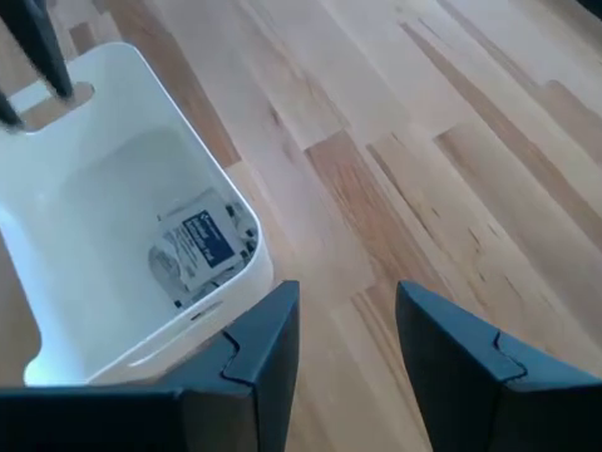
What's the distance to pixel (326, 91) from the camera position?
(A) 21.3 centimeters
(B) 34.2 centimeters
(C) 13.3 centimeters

B

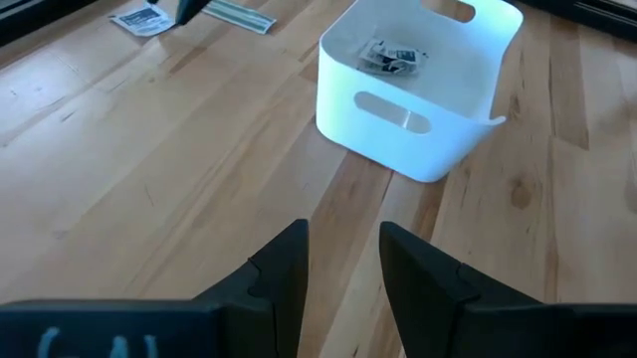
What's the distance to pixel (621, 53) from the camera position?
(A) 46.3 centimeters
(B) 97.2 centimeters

A

